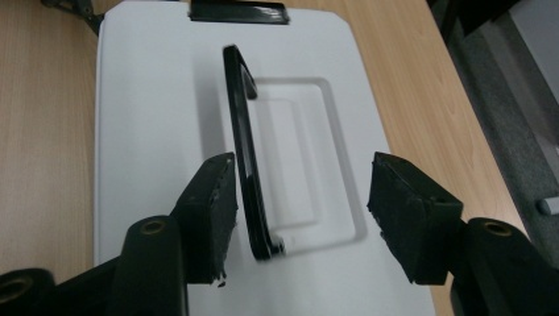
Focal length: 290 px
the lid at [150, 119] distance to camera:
18 cm
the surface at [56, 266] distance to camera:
25 cm
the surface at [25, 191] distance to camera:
26 cm
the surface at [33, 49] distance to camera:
30 cm
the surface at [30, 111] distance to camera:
28 cm
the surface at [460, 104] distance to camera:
43 cm
